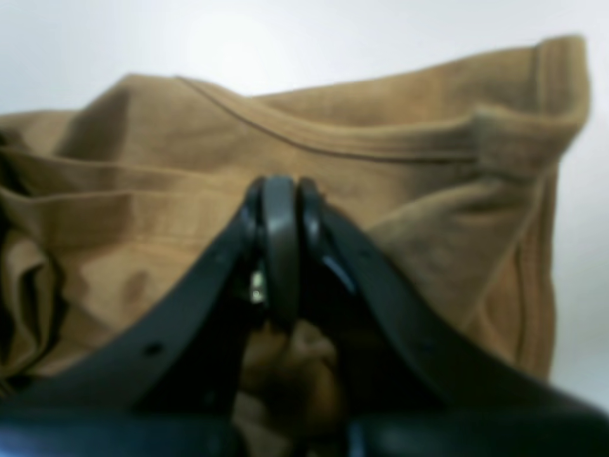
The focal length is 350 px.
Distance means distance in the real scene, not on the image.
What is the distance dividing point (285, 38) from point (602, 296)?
158 millimetres

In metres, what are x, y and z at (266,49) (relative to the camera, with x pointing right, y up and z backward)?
(-0.017, 0.080, -0.156)

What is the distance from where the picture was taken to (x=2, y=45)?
0.196m

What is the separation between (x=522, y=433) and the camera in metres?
0.037

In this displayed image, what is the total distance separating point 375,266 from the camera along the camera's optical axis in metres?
0.080

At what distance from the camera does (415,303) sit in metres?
0.069

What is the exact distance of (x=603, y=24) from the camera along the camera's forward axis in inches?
4.96

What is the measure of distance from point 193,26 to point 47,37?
9.3 centimetres

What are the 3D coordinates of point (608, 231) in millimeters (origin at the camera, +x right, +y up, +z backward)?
(106, -1, -123)

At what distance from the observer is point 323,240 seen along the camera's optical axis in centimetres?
9.3

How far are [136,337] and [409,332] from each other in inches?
1.87

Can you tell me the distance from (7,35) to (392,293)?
261 mm

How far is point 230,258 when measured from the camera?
82mm

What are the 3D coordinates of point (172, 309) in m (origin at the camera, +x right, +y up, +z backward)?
(-0.025, -0.016, -0.066)

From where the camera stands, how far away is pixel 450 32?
0.455 ft

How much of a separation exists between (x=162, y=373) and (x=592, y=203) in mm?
146

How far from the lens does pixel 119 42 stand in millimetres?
176
